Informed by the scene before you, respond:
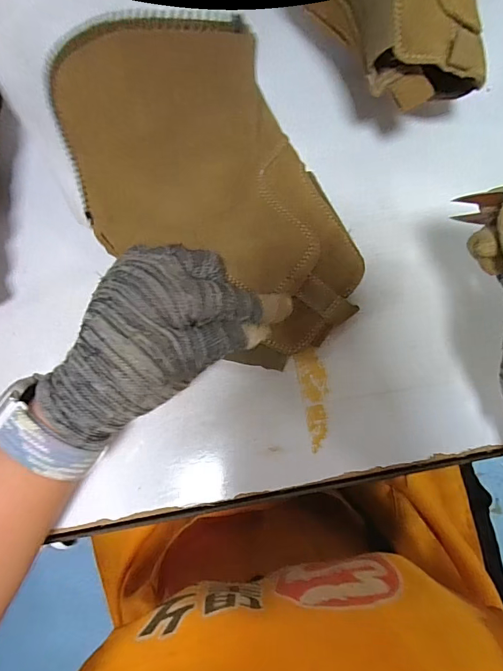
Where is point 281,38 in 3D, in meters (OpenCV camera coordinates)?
(0.025, -0.251, 0.355)

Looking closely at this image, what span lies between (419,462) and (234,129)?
0.818 ft

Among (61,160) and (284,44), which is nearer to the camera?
(61,160)

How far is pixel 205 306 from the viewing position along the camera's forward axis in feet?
0.797

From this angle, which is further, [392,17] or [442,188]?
[442,188]

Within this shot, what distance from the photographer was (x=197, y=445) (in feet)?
0.980

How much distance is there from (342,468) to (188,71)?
0.850ft

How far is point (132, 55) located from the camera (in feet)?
0.684

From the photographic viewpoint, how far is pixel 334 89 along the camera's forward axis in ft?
1.152

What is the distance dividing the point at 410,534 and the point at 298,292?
25.4 cm

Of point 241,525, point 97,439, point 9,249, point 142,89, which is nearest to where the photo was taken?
point 142,89

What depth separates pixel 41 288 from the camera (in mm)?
322

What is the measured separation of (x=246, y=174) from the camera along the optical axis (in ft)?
0.855

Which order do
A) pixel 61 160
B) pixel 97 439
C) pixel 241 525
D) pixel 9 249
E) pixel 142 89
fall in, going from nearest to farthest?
pixel 142 89 → pixel 97 439 → pixel 61 160 → pixel 9 249 → pixel 241 525

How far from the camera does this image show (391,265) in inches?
12.65

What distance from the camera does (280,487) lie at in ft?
0.958

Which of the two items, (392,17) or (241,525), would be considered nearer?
(392,17)

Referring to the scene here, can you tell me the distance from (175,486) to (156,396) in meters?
0.087

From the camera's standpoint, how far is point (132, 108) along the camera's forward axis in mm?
226

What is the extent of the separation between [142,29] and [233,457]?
254 millimetres

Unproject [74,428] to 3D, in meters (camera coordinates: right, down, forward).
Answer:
(-0.098, 0.052, 0.233)

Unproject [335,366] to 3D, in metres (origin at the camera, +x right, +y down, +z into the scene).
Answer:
(0.061, 0.023, 0.308)

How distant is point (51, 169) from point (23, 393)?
15.7 centimetres
